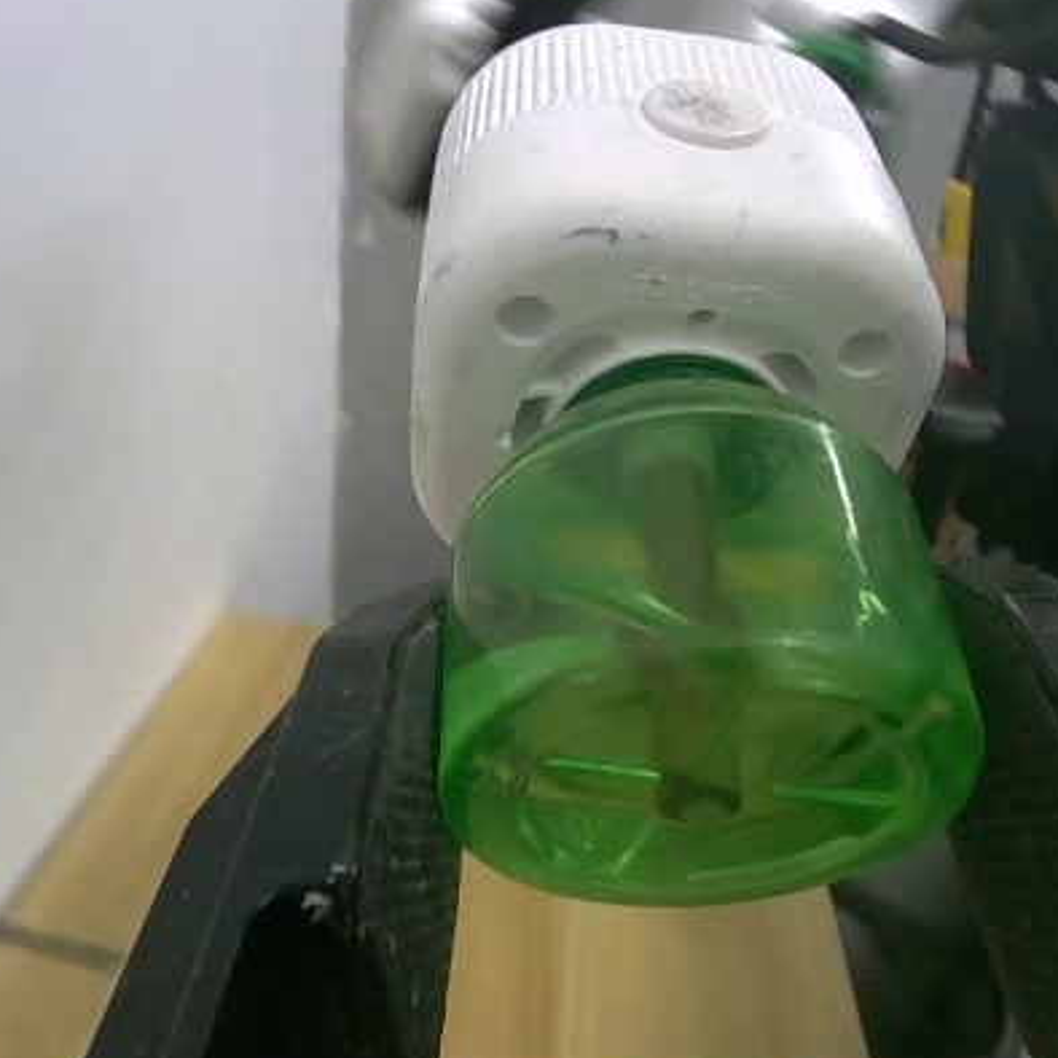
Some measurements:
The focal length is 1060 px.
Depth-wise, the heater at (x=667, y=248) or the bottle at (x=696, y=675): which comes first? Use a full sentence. The nearer to the camera, of the heater at (x=667, y=248) and the bottle at (x=696, y=675), is the bottle.
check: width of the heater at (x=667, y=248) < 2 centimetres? no
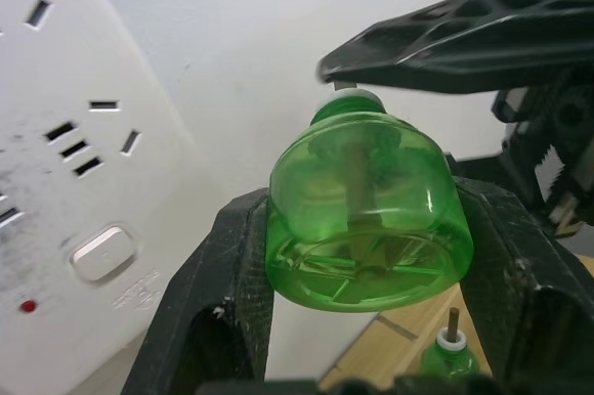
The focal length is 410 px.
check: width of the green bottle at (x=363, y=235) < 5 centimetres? yes
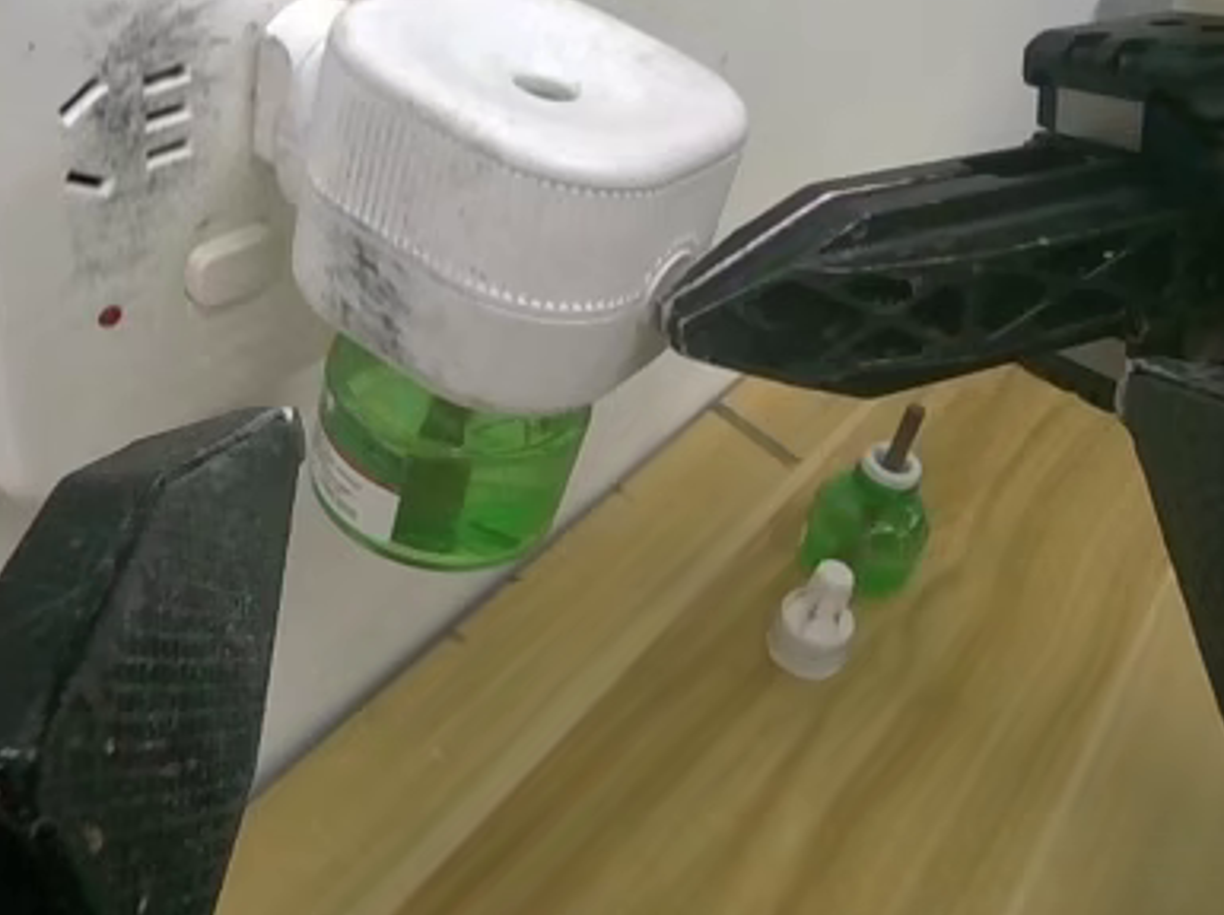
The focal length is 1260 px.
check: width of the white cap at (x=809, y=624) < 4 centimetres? yes
